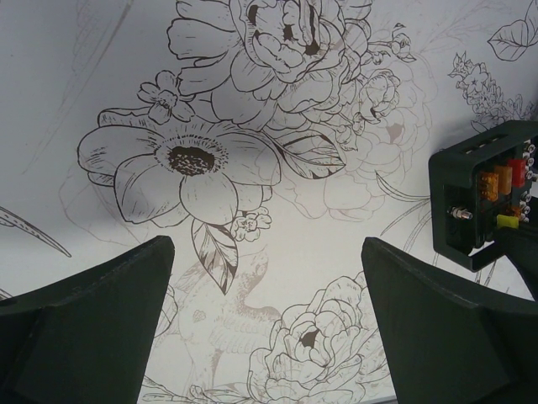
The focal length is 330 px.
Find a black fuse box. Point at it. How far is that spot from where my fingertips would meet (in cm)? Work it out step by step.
Where the fingertips would meet: at (255, 242), depth ~ 15.0 cm
Black fuse box: at (482, 177), depth ~ 21.3 cm
Ahead = object depth - fingertip depth = 21.3 - 15.0 = 6.3 cm
Right of the fingertips ~ 14.6 cm
Down from the fingertips ~ -3.5 cm
Distance = sqrt(ahead**2 + right**2 + down**2) = sqrt(6.3**2 + 14.6**2 + (-3.5)**2) = 16.3 cm
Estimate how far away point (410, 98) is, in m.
0.207
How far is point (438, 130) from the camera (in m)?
0.224
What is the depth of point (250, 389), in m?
0.230
